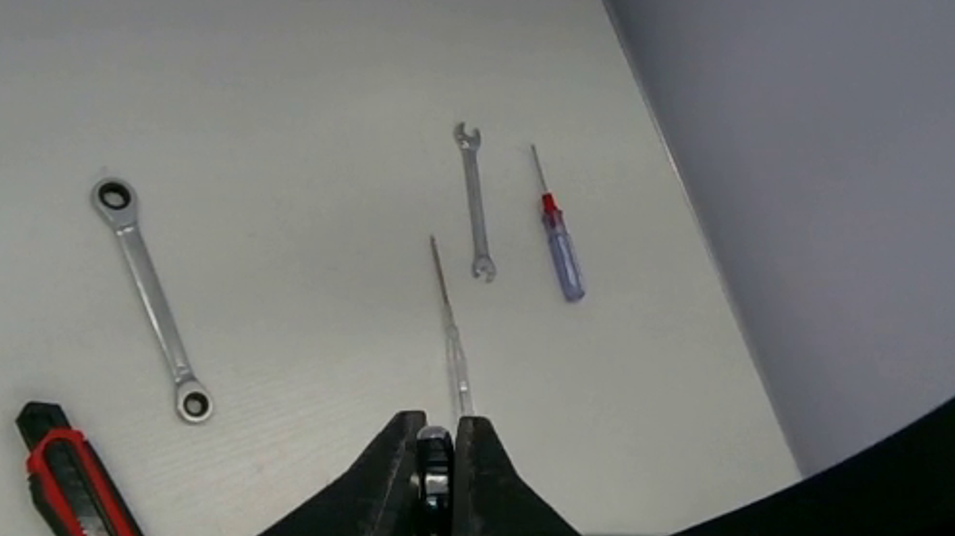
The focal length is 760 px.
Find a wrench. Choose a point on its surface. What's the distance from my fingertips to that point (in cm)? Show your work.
Where the fingertips would meet: at (437, 431), depth ≈ 14.9 cm
Wrench: at (114, 199), depth ≈ 40.0 cm
Ahead = object depth - fingertip depth = 40.0 - 14.9 = 25.1 cm
Right of the fingertips ≈ -18.1 cm
Down from the fingertips ≈ -9.5 cm
Total distance = sqrt(ahead^2 + right^2 + down^2) = sqrt(25.1^2 + (-18.1)^2 + (-9.5)^2) = 32.4 cm
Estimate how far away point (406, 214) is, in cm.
50.5
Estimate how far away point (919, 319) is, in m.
0.622
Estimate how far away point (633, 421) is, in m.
0.574
